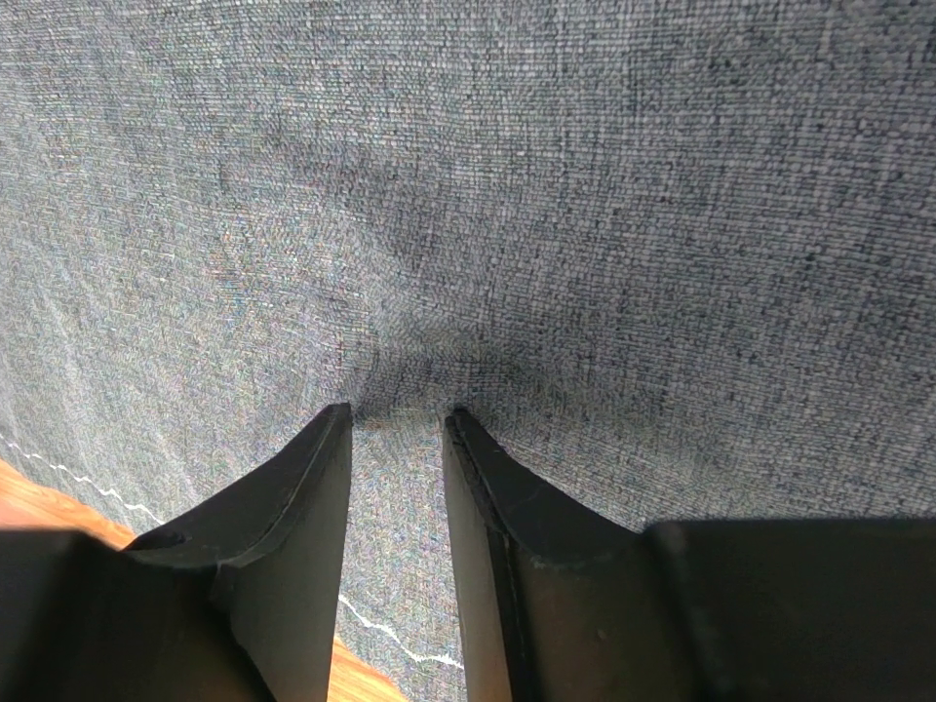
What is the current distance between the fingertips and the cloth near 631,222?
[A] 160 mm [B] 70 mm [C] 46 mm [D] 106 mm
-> [B] 70 mm
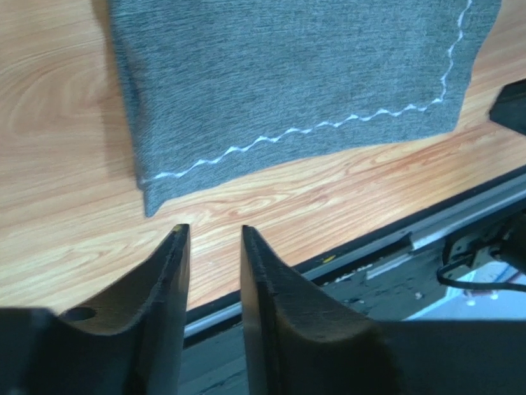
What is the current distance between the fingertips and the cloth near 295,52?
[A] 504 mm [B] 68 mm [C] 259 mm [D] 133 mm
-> [D] 133 mm
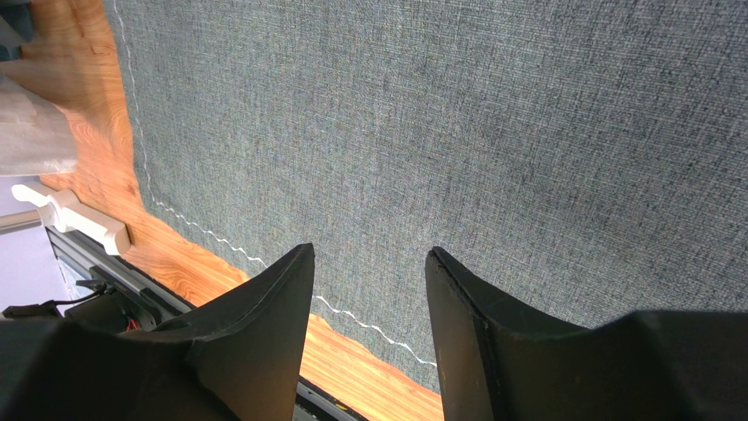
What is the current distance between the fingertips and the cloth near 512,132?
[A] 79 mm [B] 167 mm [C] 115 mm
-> [A] 79 mm
